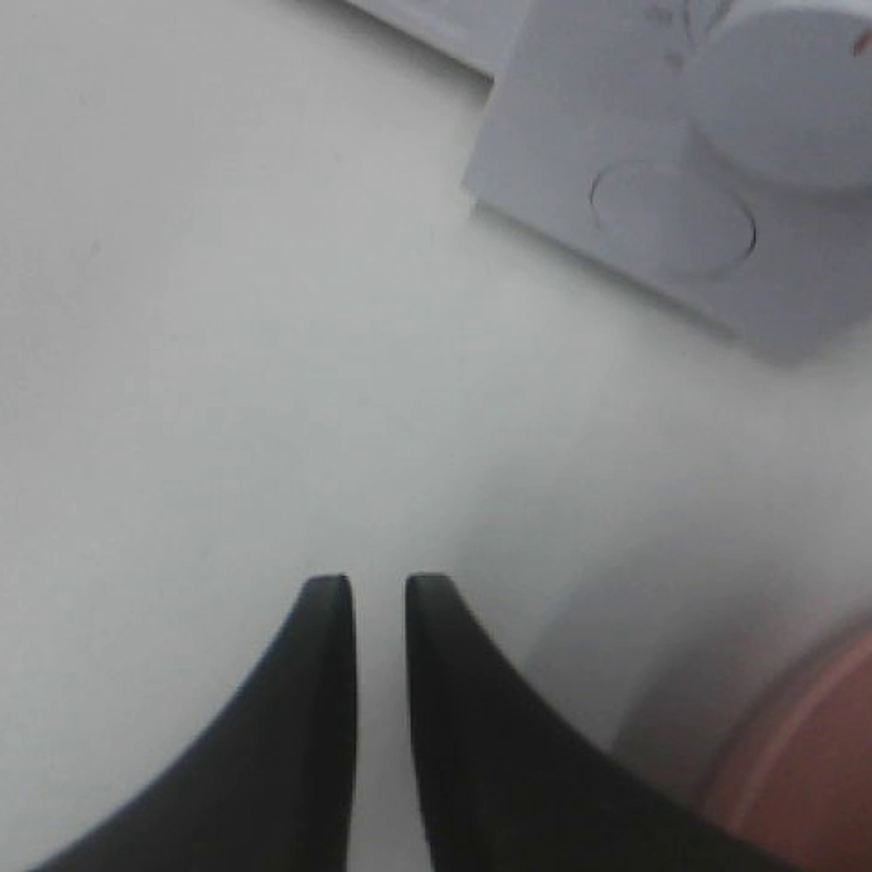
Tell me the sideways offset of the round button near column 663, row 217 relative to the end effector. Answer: About 6.2 cm to the right, I think.
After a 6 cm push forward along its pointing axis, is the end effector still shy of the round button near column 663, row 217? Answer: Yep.
